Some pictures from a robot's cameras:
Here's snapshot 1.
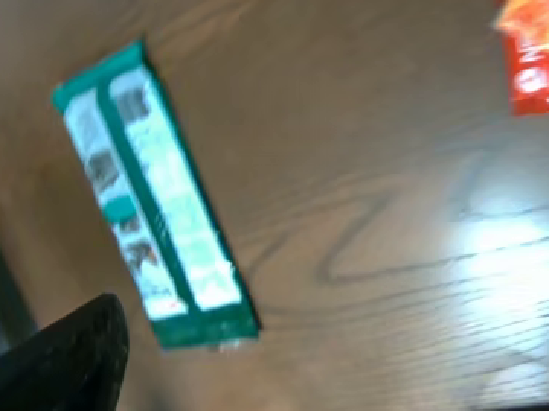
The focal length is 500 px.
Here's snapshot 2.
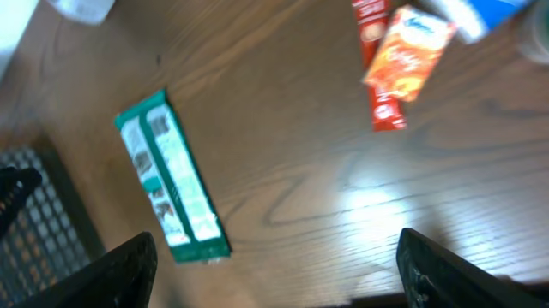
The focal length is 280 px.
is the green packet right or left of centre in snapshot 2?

Left.

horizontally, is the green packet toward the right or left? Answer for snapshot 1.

Left.

